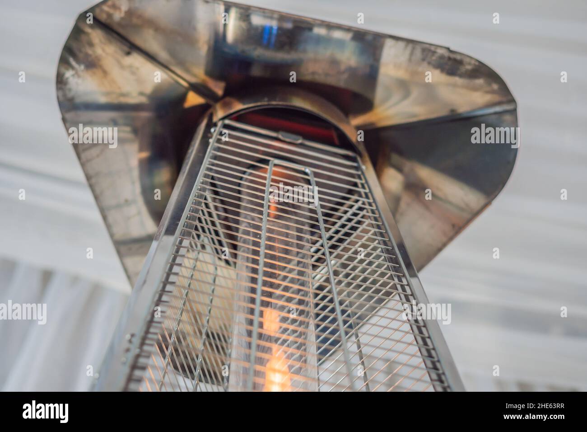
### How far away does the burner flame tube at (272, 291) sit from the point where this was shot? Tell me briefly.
Looks like 1.1 m.

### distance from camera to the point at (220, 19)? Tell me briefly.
The point at (220, 19) sits about 1.2 m away.

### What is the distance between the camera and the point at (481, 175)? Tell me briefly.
Somewhere near 1.4 m.

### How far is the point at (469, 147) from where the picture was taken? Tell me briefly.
Its depth is about 1.3 m.

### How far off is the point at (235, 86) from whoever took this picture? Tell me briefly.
The point at (235, 86) sits about 1.3 m away.

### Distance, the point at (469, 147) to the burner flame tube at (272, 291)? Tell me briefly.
Somewhere around 0.5 m.

